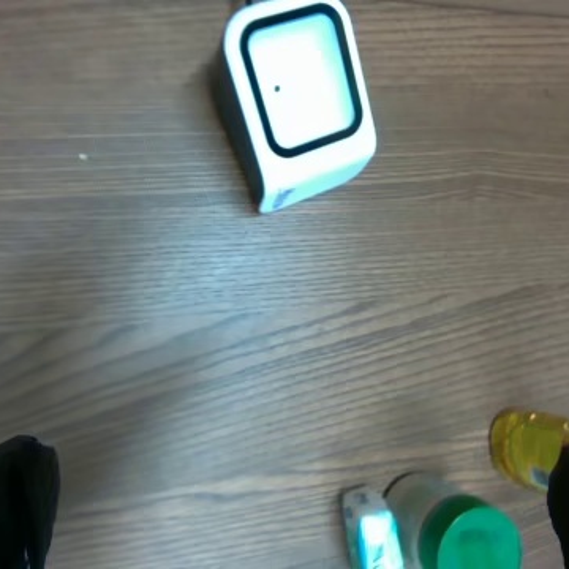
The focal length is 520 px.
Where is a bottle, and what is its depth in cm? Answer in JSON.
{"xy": [459, 535], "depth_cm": 33.1}
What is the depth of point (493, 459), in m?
0.435
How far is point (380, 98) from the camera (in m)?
0.426
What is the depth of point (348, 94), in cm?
33.8
